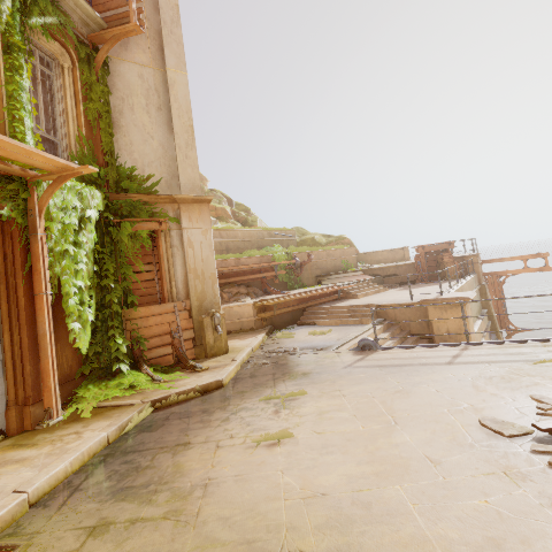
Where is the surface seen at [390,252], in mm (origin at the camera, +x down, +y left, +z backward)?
(-1901, -8553, -27971)

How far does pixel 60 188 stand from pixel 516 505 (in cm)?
820

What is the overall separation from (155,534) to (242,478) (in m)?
1.06

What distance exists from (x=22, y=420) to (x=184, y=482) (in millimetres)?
3707

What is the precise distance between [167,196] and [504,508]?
9088 millimetres

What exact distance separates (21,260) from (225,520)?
548 centimetres

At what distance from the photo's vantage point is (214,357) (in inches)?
400

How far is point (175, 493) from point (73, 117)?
832 cm

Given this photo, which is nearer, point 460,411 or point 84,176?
point 460,411

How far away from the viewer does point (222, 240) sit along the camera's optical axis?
1792 centimetres

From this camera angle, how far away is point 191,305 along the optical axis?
33.2 ft

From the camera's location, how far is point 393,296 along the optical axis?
54.1ft

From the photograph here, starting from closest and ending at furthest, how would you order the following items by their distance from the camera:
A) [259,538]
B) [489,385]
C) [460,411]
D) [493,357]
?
[259,538]
[460,411]
[489,385]
[493,357]

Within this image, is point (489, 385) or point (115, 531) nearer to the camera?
point (115, 531)

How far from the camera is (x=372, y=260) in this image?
27670 millimetres

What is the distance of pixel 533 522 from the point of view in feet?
10.5

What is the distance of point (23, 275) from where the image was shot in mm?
6368

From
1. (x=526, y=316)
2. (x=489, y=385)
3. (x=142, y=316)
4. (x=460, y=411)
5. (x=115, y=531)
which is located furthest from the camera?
(x=526, y=316)

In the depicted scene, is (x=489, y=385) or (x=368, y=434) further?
(x=489, y=385)

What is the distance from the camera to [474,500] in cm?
354

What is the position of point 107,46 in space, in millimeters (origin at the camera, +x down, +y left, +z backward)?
(-5840, 4286, -8744)

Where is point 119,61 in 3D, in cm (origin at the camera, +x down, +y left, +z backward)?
(-587, 429, -945)

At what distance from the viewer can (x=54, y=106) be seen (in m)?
8.16
